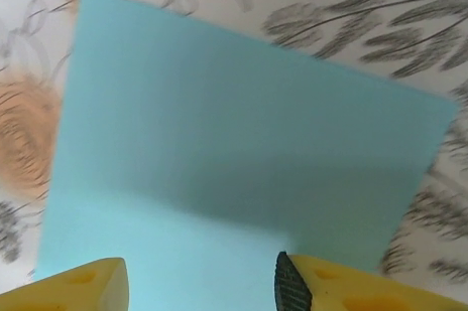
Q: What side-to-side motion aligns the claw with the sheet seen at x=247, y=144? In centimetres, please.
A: That's 1.1 centimetres right.
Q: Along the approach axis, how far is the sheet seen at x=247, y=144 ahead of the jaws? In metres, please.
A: The sheet seen at x=247, y=144: 0.019 metres.
